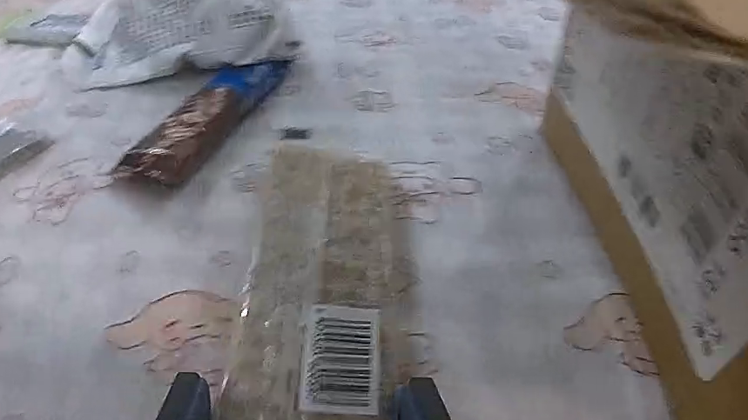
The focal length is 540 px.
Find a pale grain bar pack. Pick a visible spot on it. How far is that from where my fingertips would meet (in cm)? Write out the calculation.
Where the fingertips would meet: pixel (301, 402), depth ≈ 12.9 cm
Pale grain bar pack: pixel (326, 307), depth ≈ 14.1 cm
Forward = object depth - fingertip depth = 14.1 - 12.9 = 1.2 cm
Right of the fingertips ≈ 0.7 cm
Down from the fingertips ≈ -2.3 cm
Straight-line distance = sqrt(forward^2 + right^2 + down^2) = sqrt(1.2^2 + 0.7^2 + (-2.3)^2) = 2.7 cm
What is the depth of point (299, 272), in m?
0.148
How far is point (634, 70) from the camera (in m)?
0.128
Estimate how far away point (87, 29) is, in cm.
25.9
